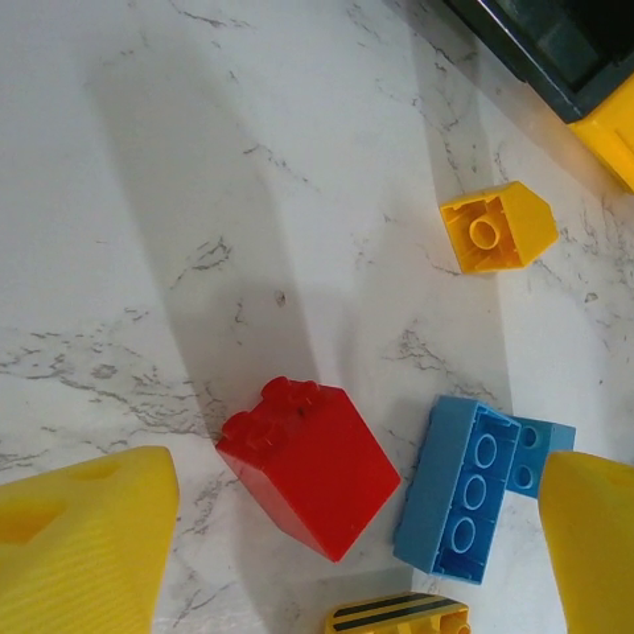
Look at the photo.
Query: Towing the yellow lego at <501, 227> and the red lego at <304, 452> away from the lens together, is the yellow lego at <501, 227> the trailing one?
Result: No
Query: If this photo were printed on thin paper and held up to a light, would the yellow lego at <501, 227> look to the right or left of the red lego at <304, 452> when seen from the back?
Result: Left
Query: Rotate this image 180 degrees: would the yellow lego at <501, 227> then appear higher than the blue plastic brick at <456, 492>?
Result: No
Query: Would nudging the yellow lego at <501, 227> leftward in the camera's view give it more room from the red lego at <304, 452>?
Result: No
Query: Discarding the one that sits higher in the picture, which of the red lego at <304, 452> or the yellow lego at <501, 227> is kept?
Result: The red lego
